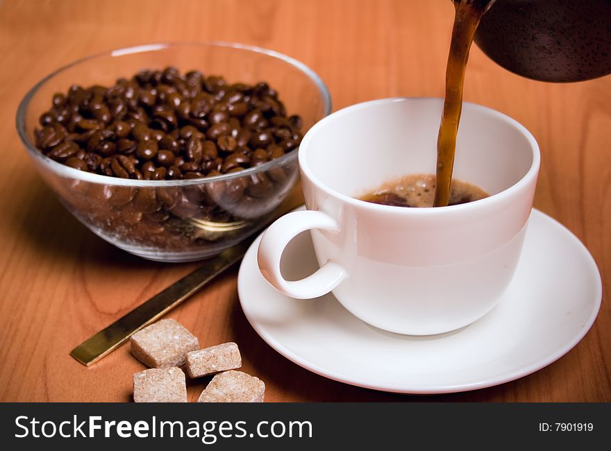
what depth is the white coffee cup at
I need it in millimetres. Tell me briefly.
That's 405 millimeters.
The brown sugar cube at pixel (163, 344) — depth (millimetres)? Tell me briefly.
Roughly 447 millimeters.
Can you tell how far the white saucer is from the camera (millimetres)? Tell me briefly.
Approximately 425 millimeters.
Along the viewing direction, how far away is the glass bowl (millimetres)? Tell me briefly.
Estimated at 477 millimeters.
distance camera pixel (277, 162)
I need it in millimetres. Tell me briefly.
Roughly 486 millimeters from the viewpoint.
Work out how far pixel (346, 320) is from the camera's viewpoint. I need it in millimetres. Tell me briefly.
Roughly 450 millimeters.
